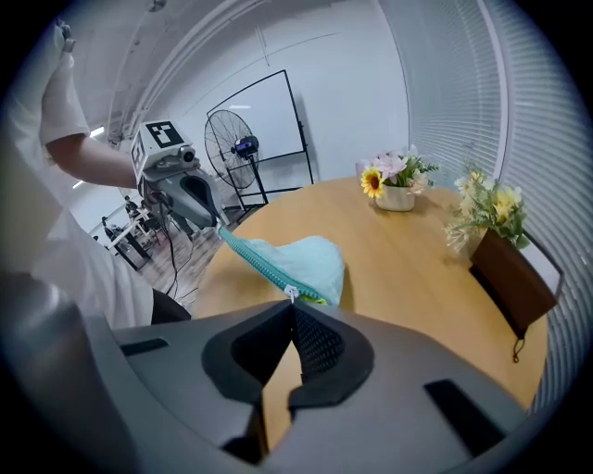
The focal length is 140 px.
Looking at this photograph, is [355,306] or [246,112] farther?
[246,112]

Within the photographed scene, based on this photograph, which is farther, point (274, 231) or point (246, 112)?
point (246, 112)

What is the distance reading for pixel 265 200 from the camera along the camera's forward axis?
5.139 feet

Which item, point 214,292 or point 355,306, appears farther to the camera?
point 214,292

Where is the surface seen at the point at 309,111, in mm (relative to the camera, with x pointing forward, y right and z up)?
(1380, 186, 1483)

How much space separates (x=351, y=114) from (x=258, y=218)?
5.431 feet

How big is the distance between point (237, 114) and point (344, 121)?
131.0 cm

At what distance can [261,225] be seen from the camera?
511mm

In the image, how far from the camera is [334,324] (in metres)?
0.069

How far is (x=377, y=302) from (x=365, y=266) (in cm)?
8.2

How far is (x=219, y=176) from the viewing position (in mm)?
2358

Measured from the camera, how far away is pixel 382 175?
12.96 inches

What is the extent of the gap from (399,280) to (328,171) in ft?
6.031

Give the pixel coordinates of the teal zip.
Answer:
[252,258]

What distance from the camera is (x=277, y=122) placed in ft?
4.434

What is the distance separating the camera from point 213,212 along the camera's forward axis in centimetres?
19.6

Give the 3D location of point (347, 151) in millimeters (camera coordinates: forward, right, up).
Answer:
(1526, 657, 1018)

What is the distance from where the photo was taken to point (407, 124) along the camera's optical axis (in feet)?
3.340
